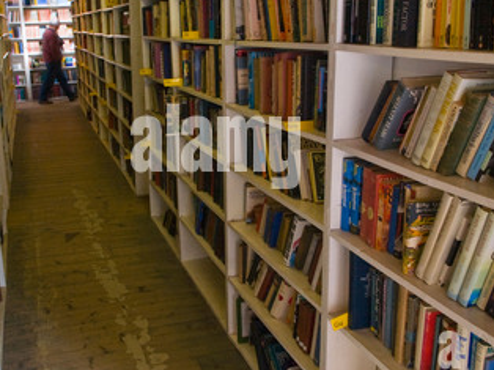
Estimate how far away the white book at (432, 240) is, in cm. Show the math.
Edge pixels: (452, 195), (420, 279)
Actual size ≈ 22.7 cm
Apparent size = √((452 − 420)² + (279 − 195)²) = 90 px
Focal length ≈ 550 px
Depth = focal length × actual size ÷ apparent size = 550 × 22.7 ÷ 90 = 138.7 cm
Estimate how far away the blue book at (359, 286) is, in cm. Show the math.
Edge pixels: (357, 255), (356, 329)
Actual size ≈ 23.5 cm
Apparent size = √((357 − 356)² + (329 − 255)²) = 74 px
Depth = focal length × actual size ÷ apparent size = 550 × 23.5 ÷ 74 = 174.7 cm
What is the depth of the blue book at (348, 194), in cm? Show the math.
Edge pixels: (350, 157), (347, 231)
Actual size ≈ 23.5 cm
Apparent size = √((350 − 347)² + (231 − 157)²) = 74 px
Depth = focal length × actual size ÷ apparent size = 550 × 23.5 ÷ 74 = 174.7 cm
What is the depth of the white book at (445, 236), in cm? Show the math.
Edge pixels: (466, 201), (429, 284)
Actual size ≈ 22.6 cm
Apparent size = √((466 − 429)² + (284 − 201)²) = 91 px
Depth = focal length × actual size ÷ apparent size = 550 × 22.6 ÷ 91 = 136.6 cm
